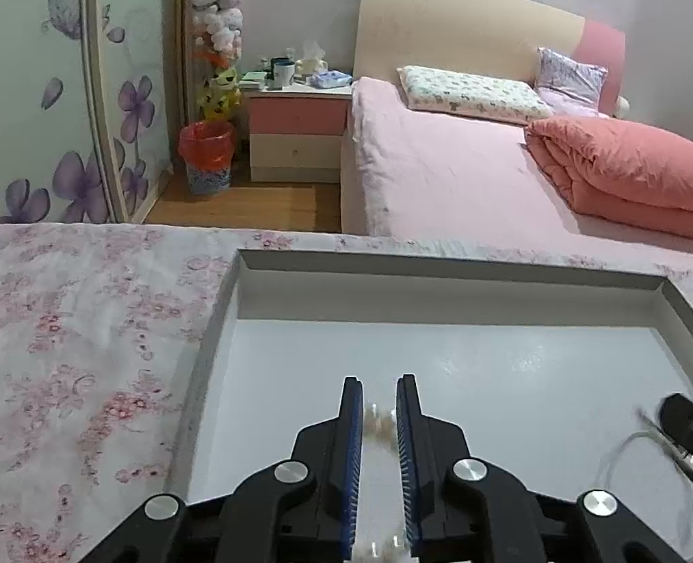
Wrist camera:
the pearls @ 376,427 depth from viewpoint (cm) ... 20.1
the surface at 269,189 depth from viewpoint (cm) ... 190.8
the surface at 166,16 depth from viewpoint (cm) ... 153.4
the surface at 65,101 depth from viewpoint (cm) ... 99.4
